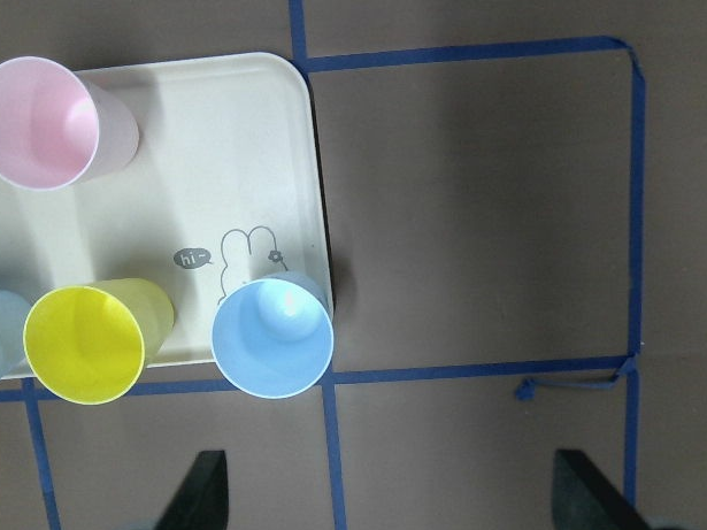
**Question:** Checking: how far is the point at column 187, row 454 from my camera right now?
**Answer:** 43.8 cm.

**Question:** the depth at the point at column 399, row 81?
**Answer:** 38.4 cm.

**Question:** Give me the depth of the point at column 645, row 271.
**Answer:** 40.6 cm.

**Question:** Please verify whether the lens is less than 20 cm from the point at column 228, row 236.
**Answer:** No.

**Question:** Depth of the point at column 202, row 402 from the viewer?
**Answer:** 43.0 cm.

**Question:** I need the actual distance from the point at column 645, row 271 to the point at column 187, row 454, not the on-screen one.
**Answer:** 39.0 cm.

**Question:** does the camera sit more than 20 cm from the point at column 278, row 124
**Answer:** Yes.

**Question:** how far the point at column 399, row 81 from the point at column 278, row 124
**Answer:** 9.3 cm.

